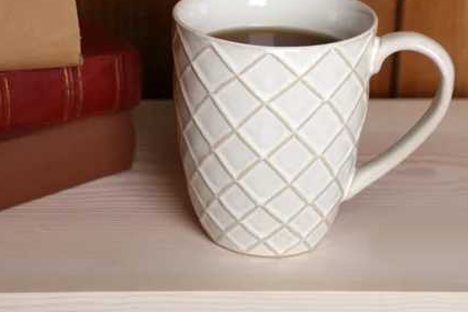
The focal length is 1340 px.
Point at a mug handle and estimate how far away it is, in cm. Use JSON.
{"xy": [428, 116], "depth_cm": 60.0}
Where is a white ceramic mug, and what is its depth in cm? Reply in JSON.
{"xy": [284, 112], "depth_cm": 56.2}
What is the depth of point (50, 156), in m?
0.64
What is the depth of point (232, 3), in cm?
63.5
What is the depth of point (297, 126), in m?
0.56
